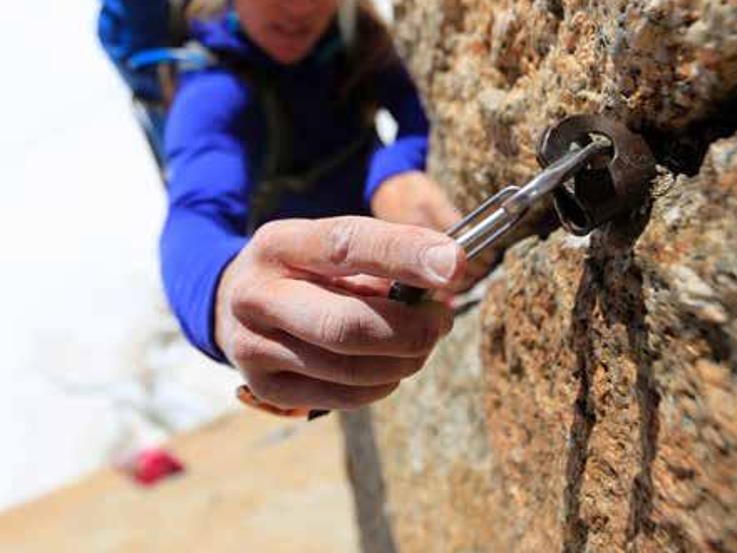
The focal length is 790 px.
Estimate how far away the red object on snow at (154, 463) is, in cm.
402.8
